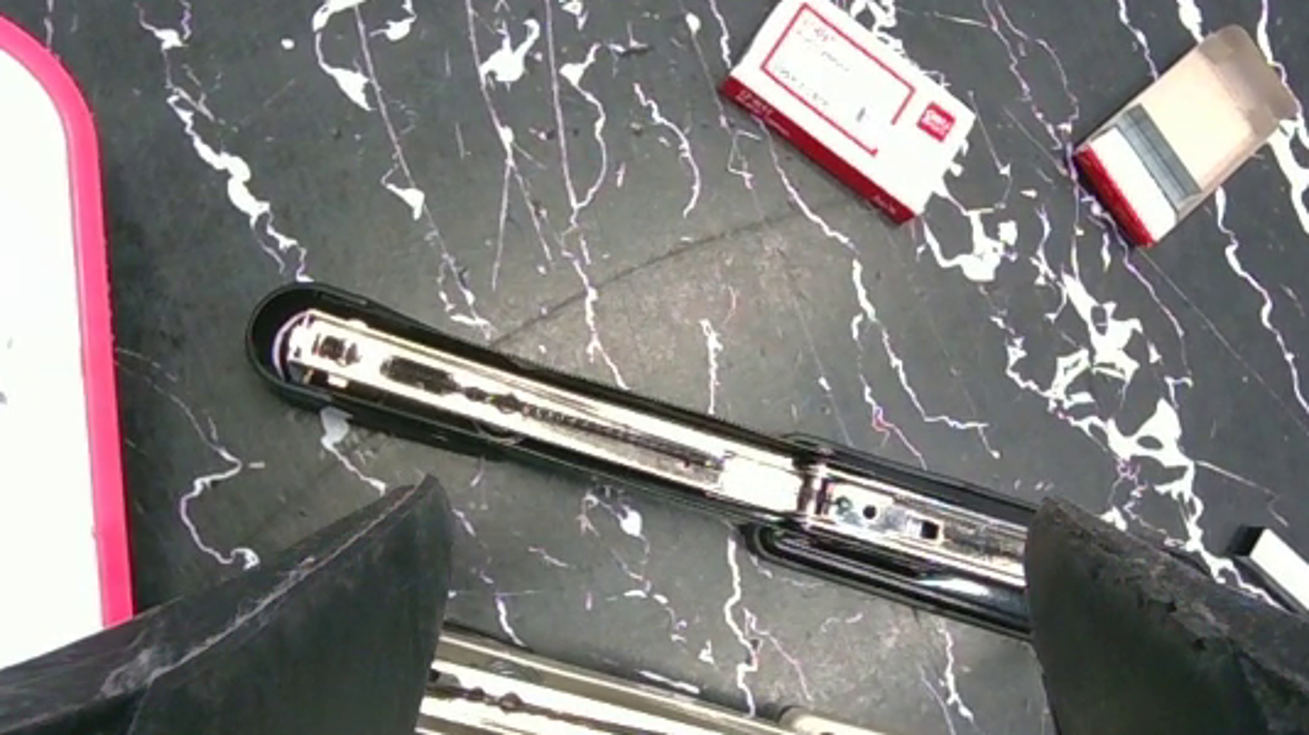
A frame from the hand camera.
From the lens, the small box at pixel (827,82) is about 0.308 meters away.
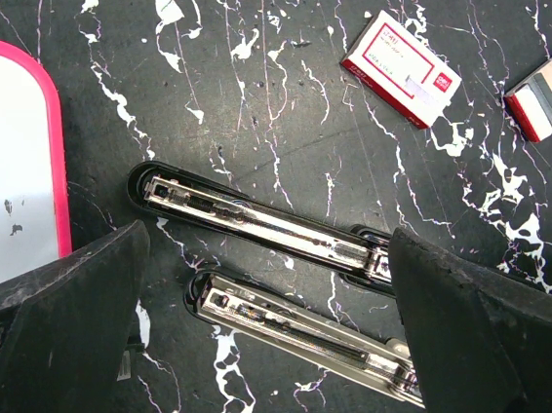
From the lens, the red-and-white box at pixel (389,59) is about 0.256 meters away.
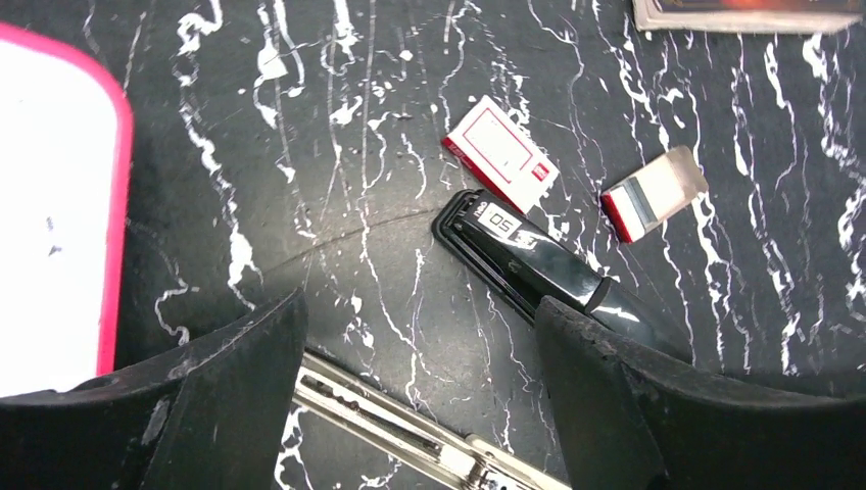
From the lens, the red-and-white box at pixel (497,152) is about 0.272 meters away.
